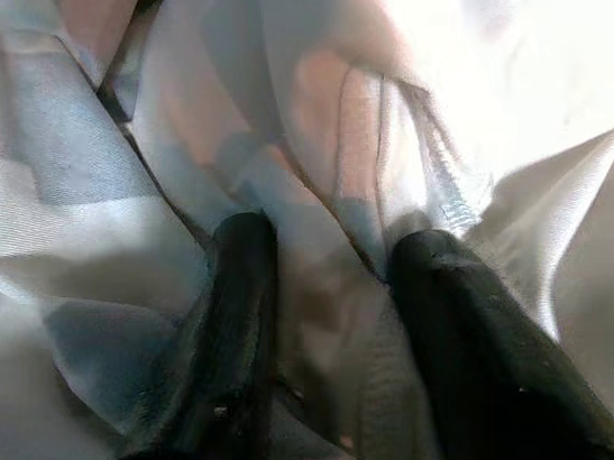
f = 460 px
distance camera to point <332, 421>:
0.090 m.
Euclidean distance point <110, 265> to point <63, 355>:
0.020 m.
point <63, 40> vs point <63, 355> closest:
Point <63, 355>.
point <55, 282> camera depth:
0.088 m.
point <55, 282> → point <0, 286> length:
0.009 m.
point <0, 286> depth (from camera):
0.083 m.
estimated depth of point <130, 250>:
0.096 m.
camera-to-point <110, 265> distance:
0.094 m.
